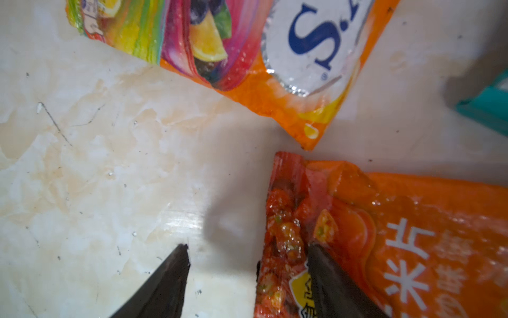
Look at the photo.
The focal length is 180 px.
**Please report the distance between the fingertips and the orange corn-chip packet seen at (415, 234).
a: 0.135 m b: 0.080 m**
b: 0.080 m

